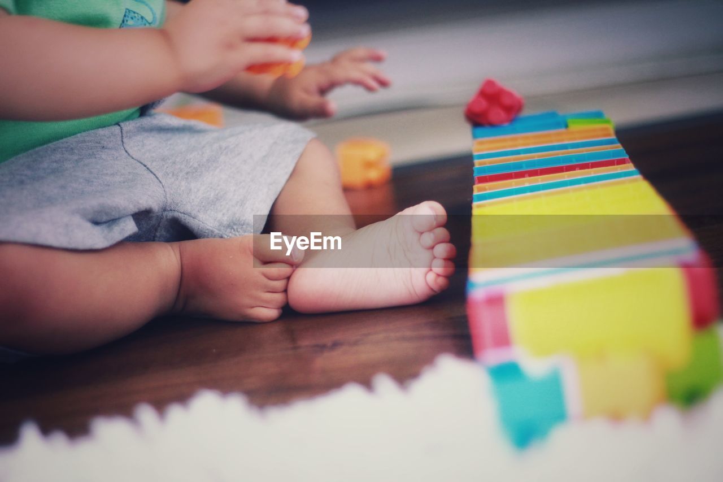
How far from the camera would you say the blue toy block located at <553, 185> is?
65.0 cm

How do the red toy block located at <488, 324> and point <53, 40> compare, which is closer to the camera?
the red toy block located at <488, 324>

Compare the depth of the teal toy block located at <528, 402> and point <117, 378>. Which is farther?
point <117, 378>

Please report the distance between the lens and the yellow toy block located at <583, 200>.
61.5 cm

